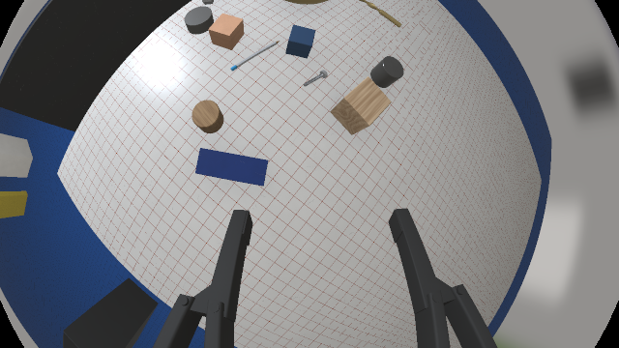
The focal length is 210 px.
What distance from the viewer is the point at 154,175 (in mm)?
262

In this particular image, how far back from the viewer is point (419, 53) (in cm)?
39.0

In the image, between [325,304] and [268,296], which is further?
[325,304]

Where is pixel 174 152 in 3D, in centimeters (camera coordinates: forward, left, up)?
(27.2, 20.7, 3.3)

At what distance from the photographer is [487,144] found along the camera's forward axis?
0.441m

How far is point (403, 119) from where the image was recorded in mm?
365

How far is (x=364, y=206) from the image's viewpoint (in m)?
0.338

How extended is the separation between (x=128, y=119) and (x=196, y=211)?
0.678ft

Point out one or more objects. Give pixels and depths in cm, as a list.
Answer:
- cylinder (207, 116): 25.1 cm
- pencil (253, 55): 29.8 cm
- bolt (313, 79): 31.6 cm
- block (231, 166): 26.6 cm
- cube (226, 31): 25.4 cm

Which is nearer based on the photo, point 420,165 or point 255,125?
point 255,125

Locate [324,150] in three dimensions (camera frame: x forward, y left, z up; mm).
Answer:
(325, -24, 37)

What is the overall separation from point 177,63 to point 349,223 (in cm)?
40.6

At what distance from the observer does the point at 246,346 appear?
0.279 m

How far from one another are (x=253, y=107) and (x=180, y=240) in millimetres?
237

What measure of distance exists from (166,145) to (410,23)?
0.606 meters

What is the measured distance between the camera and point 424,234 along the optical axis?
368mm

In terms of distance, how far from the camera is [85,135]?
0.733ft

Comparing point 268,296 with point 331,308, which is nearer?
point 268,296
